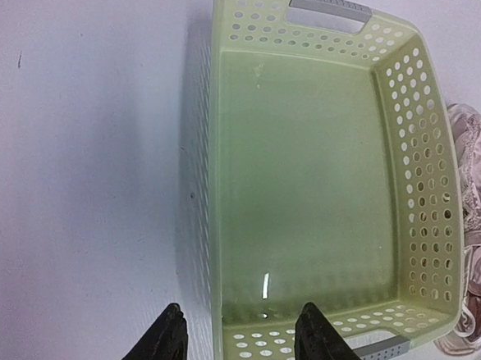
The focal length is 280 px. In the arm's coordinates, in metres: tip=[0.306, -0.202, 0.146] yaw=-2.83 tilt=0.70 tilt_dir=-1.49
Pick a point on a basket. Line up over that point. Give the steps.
Basket: pixel (335, 190)
Going straight down, the gripper lands at: (221, 287)
Gap right in the picture: about 0.116 m
Gap up in the picture: about 0.073 m
Picture right, in the arm's axes = (cos(yaw), sin(yaw)) = (cos(-2.83), sin(-2.83)) = (-0.952, -0.307)
Picture up, in the arm's axes = (-sin(yaw), cos(yaw)) = (0.307, -0.952)
Move = gap right * picture right + gap up * picture up = 0.116 * (-0.952, -0.307) + 0.073 * (0.307, -0.952) = (-0.088, -0.105) m
New position = tip + move = (0.306, -0.202) + (-0.088, -0.105) = (0.218, -0.307) m
Length of the move = sqrt((-0.088)^2 + (-0.105)^2) = 0.137 m
Lined up already (within 0.02 m)? 0.137 >= 0.02, so no
